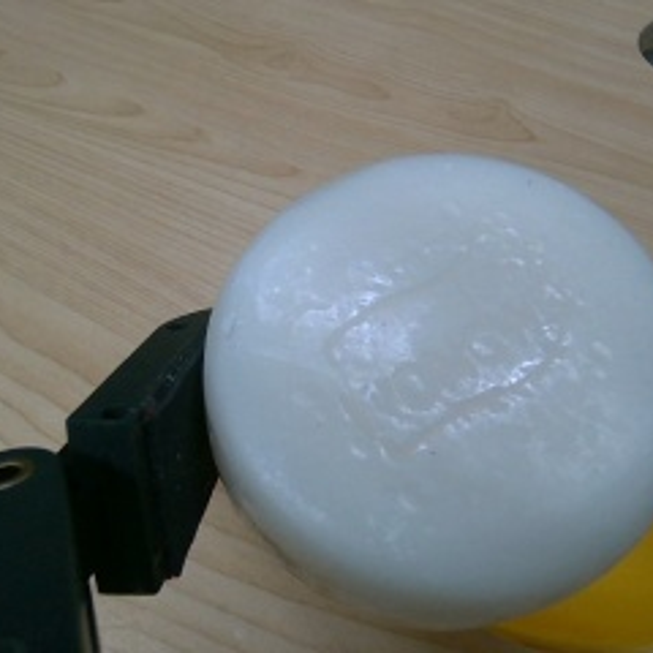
The span of the round white soap bar at (450, 371) from edge to edge is 6.2 cm.
The round white soap bar at (450, 371) lies at roughly 7.2 cm from the camera.
